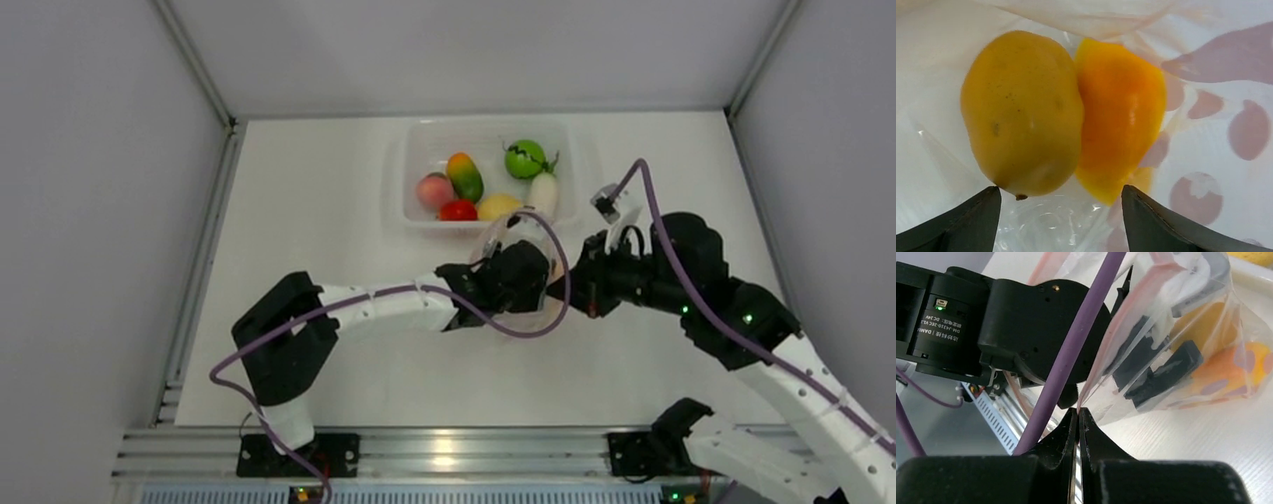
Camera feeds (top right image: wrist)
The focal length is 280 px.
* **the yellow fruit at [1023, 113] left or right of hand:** left
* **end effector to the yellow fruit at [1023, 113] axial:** 0.5 inches
